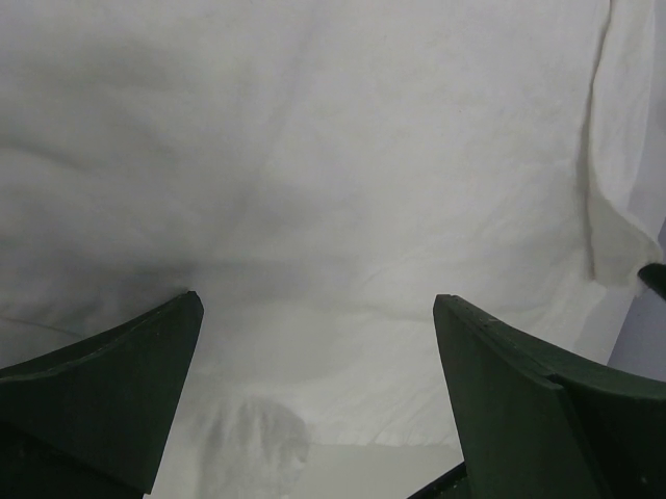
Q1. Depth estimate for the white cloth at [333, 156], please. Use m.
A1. The camera is 0.172 m from the white cloth at [333, 156].

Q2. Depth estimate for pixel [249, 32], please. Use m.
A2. The camera is 0.134 m from pixel [249, 32].

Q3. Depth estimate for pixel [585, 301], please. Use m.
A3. The camera is 0.464 m from pixel [585, 301].

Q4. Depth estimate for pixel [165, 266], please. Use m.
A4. The camera is 0.140 m from pixel [165, 266].

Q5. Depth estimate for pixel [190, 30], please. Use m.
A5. The camera is 0.123 m from pixel [190, 30].

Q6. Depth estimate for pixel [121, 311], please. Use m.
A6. The camera is 0.135 m from pixel [121, 311].

